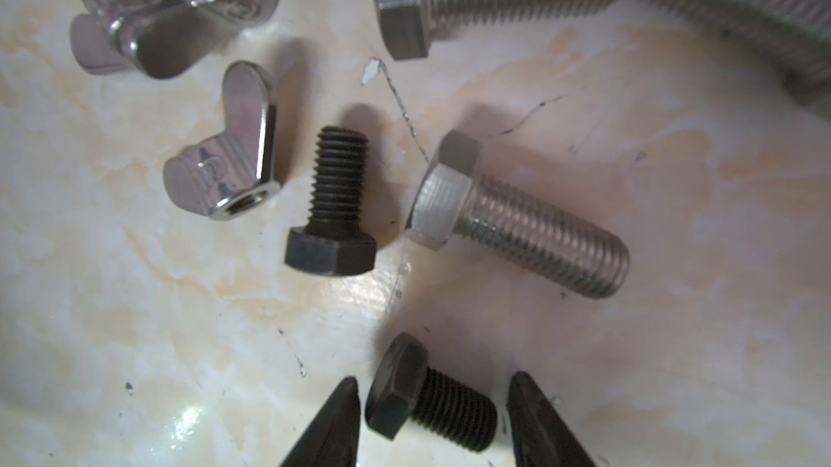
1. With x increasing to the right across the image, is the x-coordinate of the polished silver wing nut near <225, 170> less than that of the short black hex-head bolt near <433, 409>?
Yes.
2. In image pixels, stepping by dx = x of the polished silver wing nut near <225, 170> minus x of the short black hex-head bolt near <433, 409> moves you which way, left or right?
Left.
